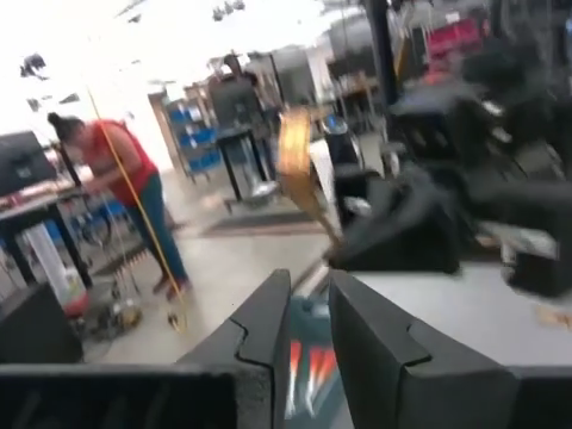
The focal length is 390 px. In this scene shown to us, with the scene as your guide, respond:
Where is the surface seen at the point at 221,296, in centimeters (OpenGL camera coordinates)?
(-46.2, -57.7, -271.1)

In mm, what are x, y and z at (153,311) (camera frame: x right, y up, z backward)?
(-971, -709, -2774)

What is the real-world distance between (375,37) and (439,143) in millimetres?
850

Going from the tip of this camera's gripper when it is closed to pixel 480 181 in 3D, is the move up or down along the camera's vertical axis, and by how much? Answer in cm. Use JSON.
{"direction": "up", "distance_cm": 3.9}

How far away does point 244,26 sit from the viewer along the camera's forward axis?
5.119m

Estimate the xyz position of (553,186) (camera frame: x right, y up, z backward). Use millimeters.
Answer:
(136, 14, -199)

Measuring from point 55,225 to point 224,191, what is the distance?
98.24 inches

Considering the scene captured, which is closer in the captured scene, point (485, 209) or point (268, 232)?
point (485, 209)

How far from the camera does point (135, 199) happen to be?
2687mm

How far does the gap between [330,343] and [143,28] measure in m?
5.404

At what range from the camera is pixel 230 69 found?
16.221 ft

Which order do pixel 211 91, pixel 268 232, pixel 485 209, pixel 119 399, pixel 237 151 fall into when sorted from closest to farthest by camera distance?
pixel 119 399 < pixel 485 209 < pixel 268 232 < pixel 211 91 < pixel 237 151

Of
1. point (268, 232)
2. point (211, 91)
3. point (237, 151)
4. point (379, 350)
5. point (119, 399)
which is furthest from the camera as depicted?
point (237, 151)

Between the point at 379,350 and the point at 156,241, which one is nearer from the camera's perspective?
the point at 379,350

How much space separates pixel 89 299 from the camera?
300.7 centimetres

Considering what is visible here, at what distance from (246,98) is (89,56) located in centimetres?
219.7

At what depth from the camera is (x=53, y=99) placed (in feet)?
15.081

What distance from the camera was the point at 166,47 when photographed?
500.0 centimetres

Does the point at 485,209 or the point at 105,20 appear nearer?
the point at 485,209

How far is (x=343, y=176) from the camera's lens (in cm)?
30.7

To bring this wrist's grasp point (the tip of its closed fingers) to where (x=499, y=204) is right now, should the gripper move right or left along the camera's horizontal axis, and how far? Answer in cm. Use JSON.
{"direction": "right", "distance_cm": 11.1}

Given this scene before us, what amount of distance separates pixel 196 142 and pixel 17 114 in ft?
7.054

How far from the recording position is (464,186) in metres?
0.232

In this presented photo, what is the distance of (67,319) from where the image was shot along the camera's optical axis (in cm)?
236.7

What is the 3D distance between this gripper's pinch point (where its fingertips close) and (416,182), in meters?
0.173

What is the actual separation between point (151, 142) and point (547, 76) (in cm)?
551.0

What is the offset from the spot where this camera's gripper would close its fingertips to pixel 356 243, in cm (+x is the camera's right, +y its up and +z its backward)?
(3.5, 0.2, -12.4)
